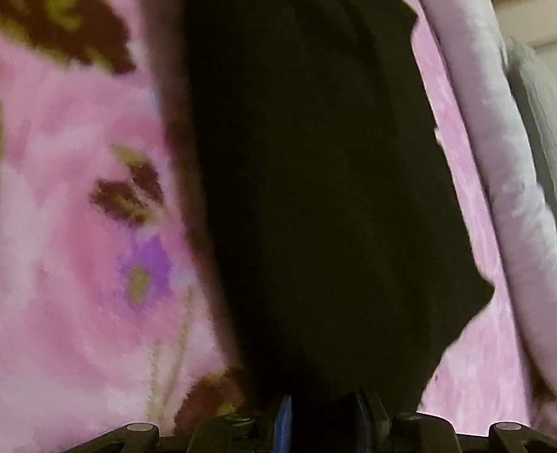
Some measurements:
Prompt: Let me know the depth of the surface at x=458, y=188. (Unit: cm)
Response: 57.3 centimeters.

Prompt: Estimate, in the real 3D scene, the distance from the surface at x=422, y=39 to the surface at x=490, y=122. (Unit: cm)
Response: 18.8 centimeters.

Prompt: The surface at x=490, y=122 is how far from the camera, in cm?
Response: 72.1 centimeters.

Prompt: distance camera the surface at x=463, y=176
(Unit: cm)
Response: 62.3 centimeters.

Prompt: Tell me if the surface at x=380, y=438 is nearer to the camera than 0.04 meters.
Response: Nope.

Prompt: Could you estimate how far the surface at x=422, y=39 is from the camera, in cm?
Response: 69.4 centimeters.

